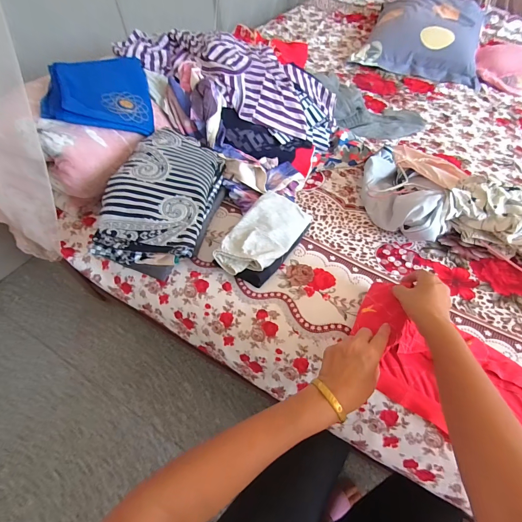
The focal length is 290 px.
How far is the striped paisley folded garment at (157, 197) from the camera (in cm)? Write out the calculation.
Endpoints: (181, 134), (127, 265)
Real size ≈ 26.3 cm
Size in the image = √((181 − 127)² + (265 − 134)²) = 142 px
Depth = focal length × real size / size in the image = 290 × 26.3 / 142 = 53.7 cm
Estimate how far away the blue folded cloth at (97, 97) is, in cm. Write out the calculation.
Endpoints: (41, 103), (154, 122)
Real size ≈ 23.2 cm
Size in the image = √((154 − 41)² + (122 − 103)²) = 115 px
Depth = focal length × real size / size in the image = 290 × 23.2 / 115 = 58.5 cm
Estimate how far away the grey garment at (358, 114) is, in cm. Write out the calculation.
Endpoints: (313, 74), (424, 127)
Real size ≈ 36.3 cm
Size in the image = √((424 − 313)² + (127 − 74)²) = 123 px
Depth = focal length × real size / size in the image = 290 × 36.3 / 123 = 85.6 cm
